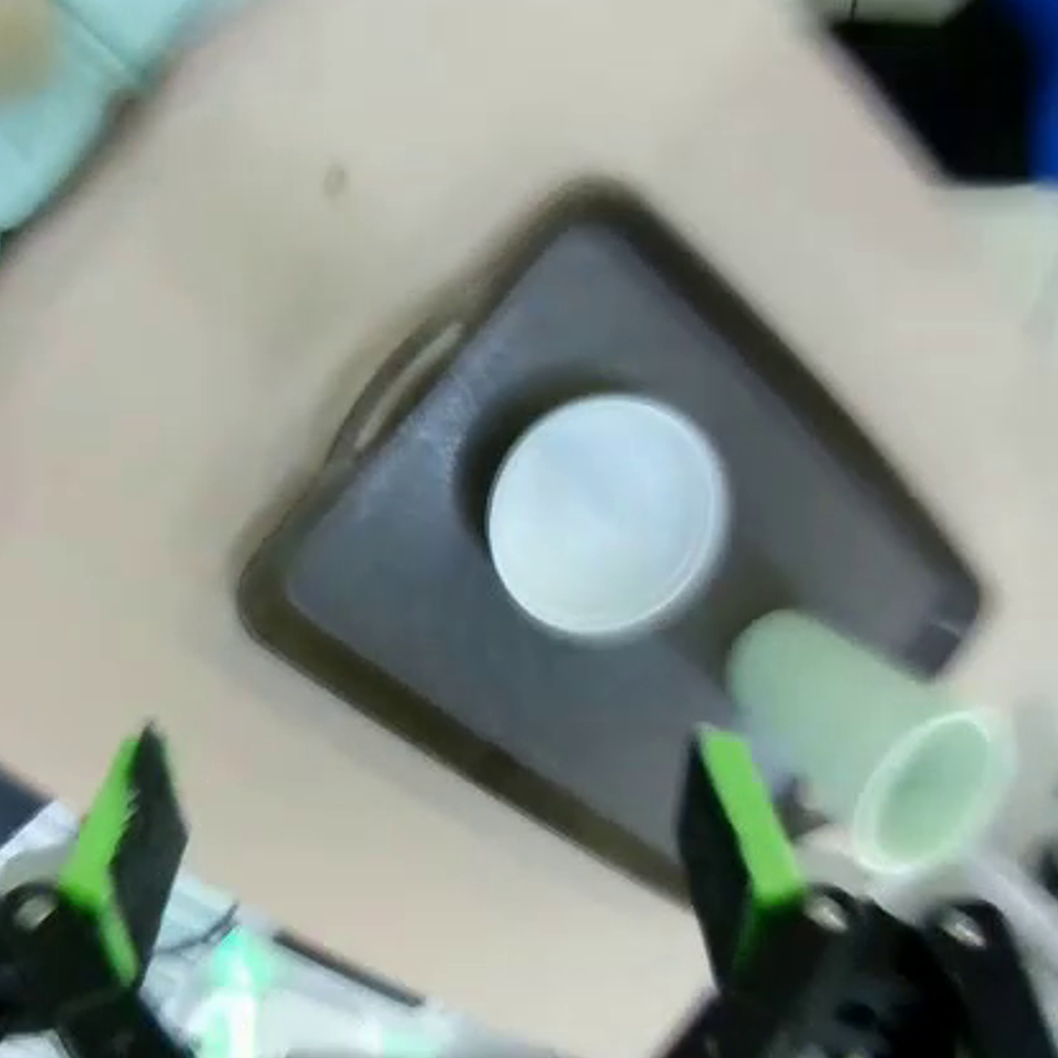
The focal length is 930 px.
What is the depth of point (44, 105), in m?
0.377
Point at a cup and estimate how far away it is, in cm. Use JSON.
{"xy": [809, 687], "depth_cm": 43.8}
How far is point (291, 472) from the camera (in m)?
0.453
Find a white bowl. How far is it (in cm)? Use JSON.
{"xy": [605, 521], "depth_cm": 46.6}
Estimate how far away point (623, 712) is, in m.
0.514
